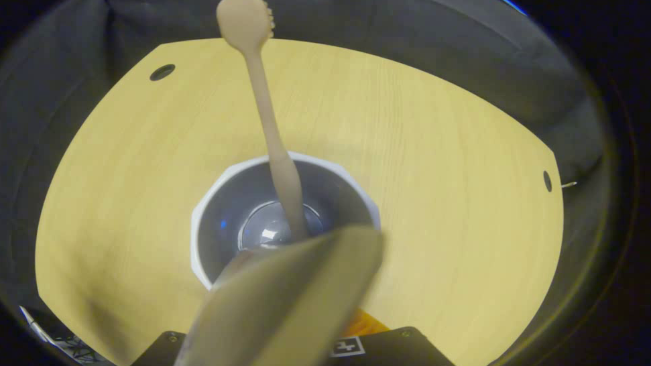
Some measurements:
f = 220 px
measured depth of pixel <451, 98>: 32.5cm
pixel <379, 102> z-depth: 28.8cm
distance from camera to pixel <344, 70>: 31.0cm
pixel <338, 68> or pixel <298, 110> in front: pixel <298, 110>
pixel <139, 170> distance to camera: 20.0cm
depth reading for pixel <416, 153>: 26.1cm
